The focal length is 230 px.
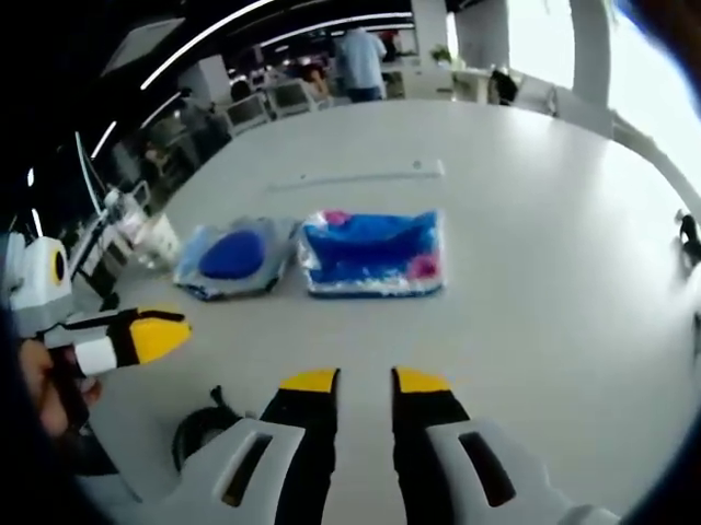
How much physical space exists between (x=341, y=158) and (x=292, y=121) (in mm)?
482

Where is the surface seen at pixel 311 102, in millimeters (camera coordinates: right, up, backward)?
(-476, 1583, -1789)

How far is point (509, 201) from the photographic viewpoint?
10.49 inches

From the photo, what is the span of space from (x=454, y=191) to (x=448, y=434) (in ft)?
1.002

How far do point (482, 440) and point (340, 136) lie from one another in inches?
22.98

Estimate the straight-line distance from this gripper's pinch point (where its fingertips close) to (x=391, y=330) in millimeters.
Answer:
64

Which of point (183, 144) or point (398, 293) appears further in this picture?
point (183, 144)

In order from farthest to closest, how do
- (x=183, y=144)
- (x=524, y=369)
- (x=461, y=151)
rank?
(x=183, y=144)
(x=461, y=151)
(x=524, y=369)

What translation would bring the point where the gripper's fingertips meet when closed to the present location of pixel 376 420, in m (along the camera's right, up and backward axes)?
(0.000, -0.060, -0.018)

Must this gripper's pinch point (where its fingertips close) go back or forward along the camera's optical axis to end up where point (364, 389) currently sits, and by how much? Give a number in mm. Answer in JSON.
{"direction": "forward", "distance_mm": 35}

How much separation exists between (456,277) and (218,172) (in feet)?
2.145

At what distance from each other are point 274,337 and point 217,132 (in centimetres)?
361.1

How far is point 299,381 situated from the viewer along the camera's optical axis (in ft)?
0.285

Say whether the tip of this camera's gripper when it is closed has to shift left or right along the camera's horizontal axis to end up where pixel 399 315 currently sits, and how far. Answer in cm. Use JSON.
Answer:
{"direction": "right", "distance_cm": 2.2}

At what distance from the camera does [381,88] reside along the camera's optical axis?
199.6cm

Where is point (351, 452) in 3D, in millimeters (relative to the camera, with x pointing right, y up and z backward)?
(-7, -139, -131)

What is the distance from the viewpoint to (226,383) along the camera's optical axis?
17.6cm

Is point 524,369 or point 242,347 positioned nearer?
point 524,369

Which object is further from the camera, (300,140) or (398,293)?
(300,140)

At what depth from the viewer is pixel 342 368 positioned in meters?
0.176

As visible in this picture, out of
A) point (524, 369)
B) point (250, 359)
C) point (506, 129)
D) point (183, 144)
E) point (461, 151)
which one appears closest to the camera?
point (524, 369)

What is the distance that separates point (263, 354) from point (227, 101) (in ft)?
14.040

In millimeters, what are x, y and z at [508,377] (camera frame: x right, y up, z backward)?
(119, -90, -143)

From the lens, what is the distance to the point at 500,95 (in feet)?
4.692

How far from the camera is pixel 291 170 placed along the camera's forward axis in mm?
415

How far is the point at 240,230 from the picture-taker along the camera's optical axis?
297 millimetres

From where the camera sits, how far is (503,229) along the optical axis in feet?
0.780
